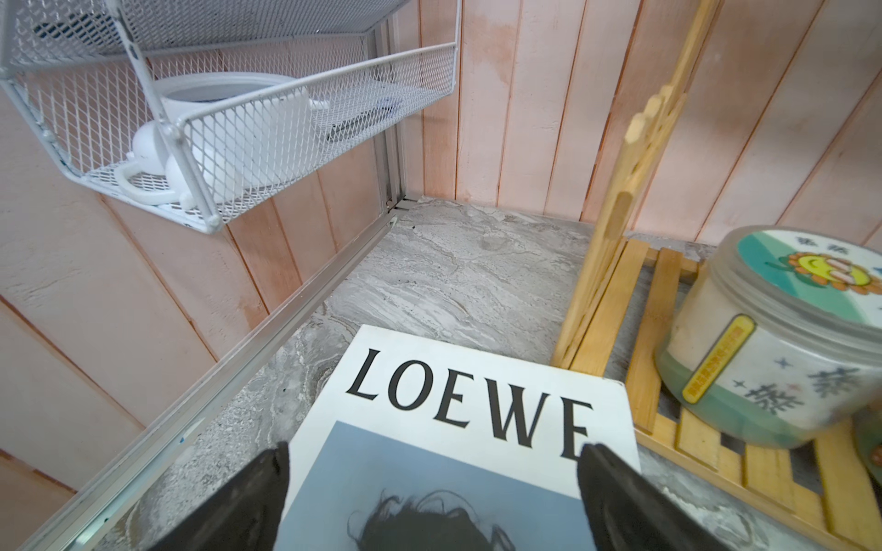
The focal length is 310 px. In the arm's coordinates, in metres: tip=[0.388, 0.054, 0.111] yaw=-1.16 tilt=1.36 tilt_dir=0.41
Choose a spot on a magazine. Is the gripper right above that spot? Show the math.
Magazine: pixel (442, 435)
Spot straight below the gripper: (437, 522)
Gap right in the image ~ 0.004 m
Gap up in the image ~ 0.036 m
Image right, in the arm's axes = (cos(yaw), sin(yaw)) = (cos(-1.16), sin(-1.16)) = (0.399, -0.917)
Image up, in the arm's axes = (-sin(yaw), cos(yaw)) = (0.917, 0.399)
Move = gap right * image right + gap up * image up = 0.004 * (0.399, -0.917) + 0.036 * (0.917, 0.399) = (0.035, 0.011) m
Goal = tip + move = (0.388, 0.054) + (0.035, 0.011) = (0.423, 0.065) m
Distance to move = sqrt(0.035**2 + 0.011**2) = 0.037 m
Lined up (within 0.02 m)? 0.037 >= 0.02, so no
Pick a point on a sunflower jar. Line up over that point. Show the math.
Sunflower jar: pixel (770, 351)
Spot straight below the gripper: (437, 522)
Gap right in the image ~ 0.161 m
Gap up in the image ~ 0.051 m
Image right, in the arm's axes = (cos(yaw), sin(yaw)) = (cos(-1.16), sin(-1.16)) = (0.399, -0.917)
Image up, in the arm's axes = (-sin(yaw), cos(yaw)) = (0.917, 0.399)
Move = gap right * image right + gap up * image up = 0.161 * (0.399, -0.917) + 0.051 * (0.917, 0.399) = (0.111, -0.127) m
Goal = tip + move = (0.388, 0.054) + (0.111, -0.127) = (0.499, -0.073) m
Distance to move = sqrt(0.111**2 + (-0.127)**2) = 0.169 m
Lined up before moving (within 0.02 m)? 0.169 >= 0.02, so no
